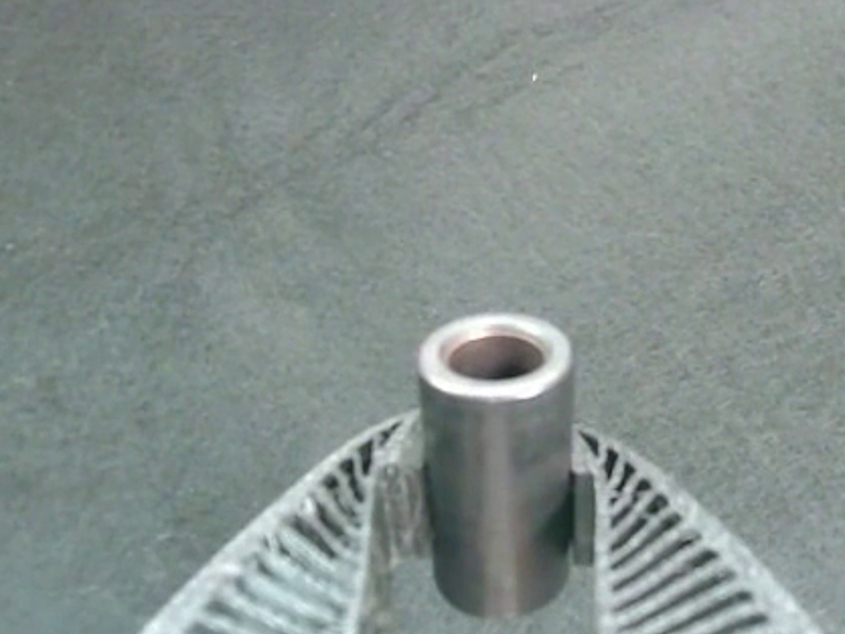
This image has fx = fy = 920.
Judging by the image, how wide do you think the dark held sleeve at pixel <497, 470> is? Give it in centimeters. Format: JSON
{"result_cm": 1.8}
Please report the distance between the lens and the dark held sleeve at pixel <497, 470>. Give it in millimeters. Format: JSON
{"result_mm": 109}
